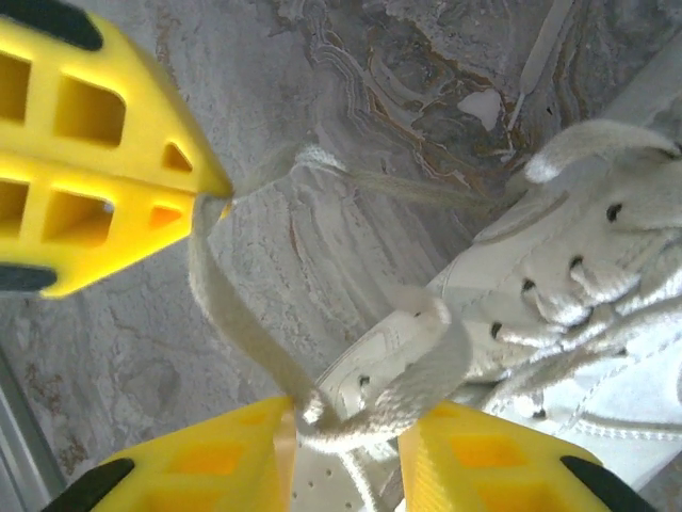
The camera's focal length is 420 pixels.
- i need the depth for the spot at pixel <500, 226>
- 12.0 cm
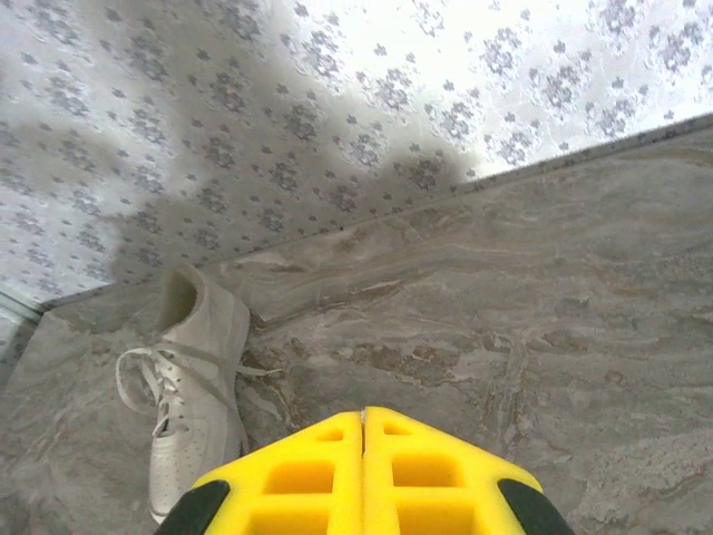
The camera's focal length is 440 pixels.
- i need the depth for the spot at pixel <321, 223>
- 64.6 cm
